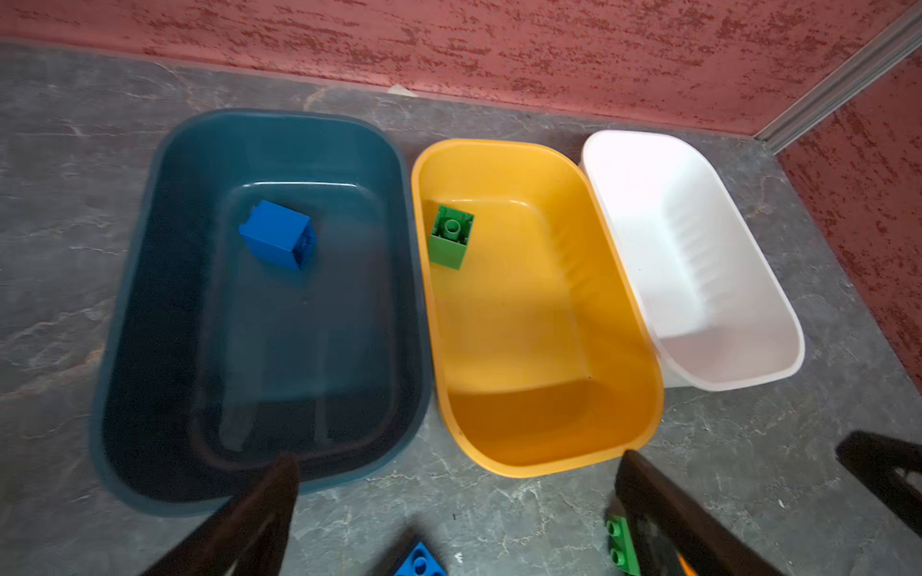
| Camera frame vertical offset sign from the gripper axis for the blue brick @ (276, 233) | up |
| fingers to the yellow tub @ (549, 382) forward along the gripper's axis | 151 millimeters |
| left or right from the fingertips to the white container @ (715, 306) | right |
| the white container @ (715, 306) observed depth | 344 millimeters |
| lateral correction for the teal container @ (260, 361) | left |
